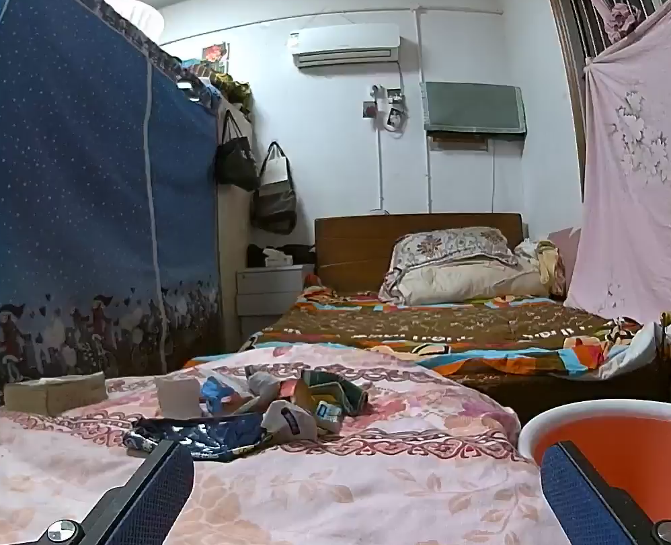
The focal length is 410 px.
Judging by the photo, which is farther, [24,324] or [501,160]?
[501,160]

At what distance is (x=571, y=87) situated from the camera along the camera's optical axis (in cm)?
178.1

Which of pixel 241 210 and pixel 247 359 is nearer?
pixel 247 359

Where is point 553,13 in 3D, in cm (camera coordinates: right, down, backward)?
(118.9, -153.8, -178.4)

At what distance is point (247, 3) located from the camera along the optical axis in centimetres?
291.8

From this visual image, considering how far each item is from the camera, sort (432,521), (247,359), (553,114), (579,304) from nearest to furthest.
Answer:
(432,521) → (247,359) → (579,304) → (553,114)

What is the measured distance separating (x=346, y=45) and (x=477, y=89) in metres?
0.982

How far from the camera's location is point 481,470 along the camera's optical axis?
206 mm

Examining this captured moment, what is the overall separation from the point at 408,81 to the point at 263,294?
184.1 centimetres

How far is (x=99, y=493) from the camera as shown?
0.215 metres

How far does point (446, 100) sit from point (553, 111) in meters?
0.807

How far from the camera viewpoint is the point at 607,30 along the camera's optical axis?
4.394ft

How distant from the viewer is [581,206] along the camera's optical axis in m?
1.869

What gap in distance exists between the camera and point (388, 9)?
2.783 metres

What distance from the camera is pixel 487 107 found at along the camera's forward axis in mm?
2657

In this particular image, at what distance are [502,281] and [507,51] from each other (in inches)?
75.60

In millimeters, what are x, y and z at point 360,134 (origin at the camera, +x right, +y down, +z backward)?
(163, -988, -2847)

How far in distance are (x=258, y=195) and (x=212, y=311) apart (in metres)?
1.121

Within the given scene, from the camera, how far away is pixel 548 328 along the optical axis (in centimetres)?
126.4

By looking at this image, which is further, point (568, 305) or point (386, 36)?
point (386, 36)

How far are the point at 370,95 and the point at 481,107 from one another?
0.795 metres

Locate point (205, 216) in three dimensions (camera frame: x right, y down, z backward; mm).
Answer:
(-638, -283, -1961)

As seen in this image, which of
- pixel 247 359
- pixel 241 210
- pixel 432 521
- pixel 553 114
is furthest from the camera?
pixel 241 210
